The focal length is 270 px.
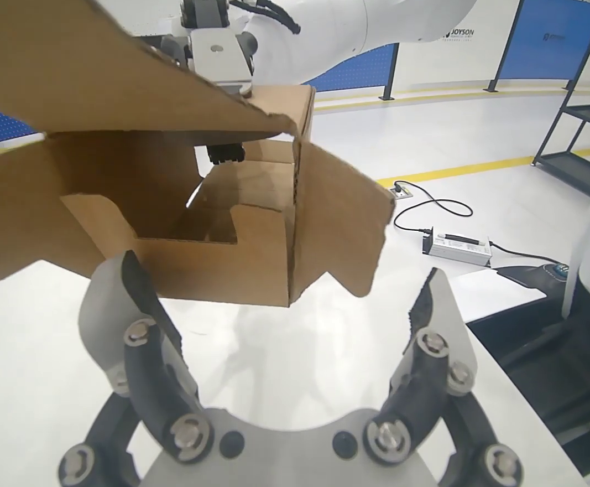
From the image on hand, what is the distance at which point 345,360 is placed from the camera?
27.1 cm

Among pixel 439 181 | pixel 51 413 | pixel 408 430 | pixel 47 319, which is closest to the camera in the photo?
pixel 408 430

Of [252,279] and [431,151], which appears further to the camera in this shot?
[431,151]

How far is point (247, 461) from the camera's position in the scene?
0.051m

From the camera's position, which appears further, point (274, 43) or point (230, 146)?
point (274, 43)

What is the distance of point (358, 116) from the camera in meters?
2.698

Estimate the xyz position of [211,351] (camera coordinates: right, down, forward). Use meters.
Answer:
(-0.090, 0.116, 0.278)

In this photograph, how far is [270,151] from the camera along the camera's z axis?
0.244 m

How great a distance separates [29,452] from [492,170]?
235.3cm

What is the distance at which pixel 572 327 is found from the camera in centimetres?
51.5

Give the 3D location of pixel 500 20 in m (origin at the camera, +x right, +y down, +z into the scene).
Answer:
(2.275, -2.476, 2.803)

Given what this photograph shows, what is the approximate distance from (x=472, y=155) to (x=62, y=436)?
2.467m

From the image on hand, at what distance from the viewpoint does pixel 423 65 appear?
302.0 centimetres

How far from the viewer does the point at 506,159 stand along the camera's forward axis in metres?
1.907

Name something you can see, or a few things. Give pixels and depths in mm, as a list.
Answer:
- carton (219,226): 167 mm

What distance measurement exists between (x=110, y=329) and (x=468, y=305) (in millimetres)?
709

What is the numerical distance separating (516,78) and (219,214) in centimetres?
469.5

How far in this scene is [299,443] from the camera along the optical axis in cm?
5.4
